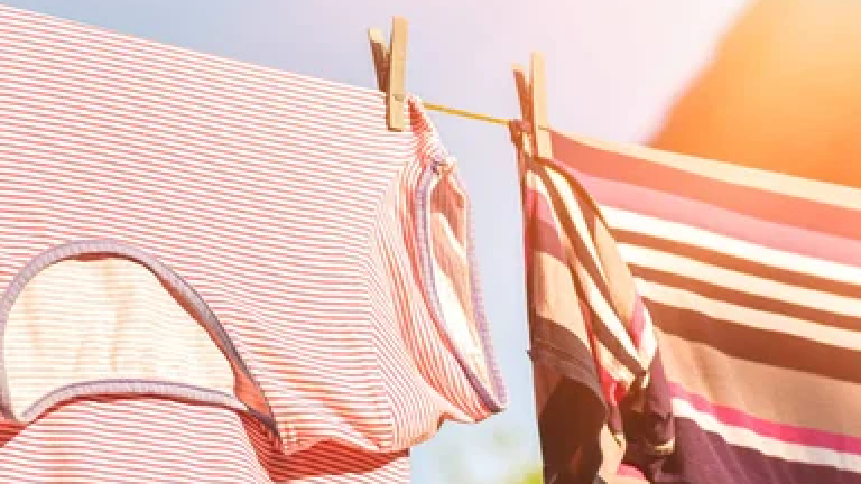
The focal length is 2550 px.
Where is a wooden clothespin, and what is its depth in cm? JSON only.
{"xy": [391, 70], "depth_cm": 162.5}
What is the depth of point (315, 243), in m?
1.547
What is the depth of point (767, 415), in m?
1.652
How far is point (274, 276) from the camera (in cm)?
152.4
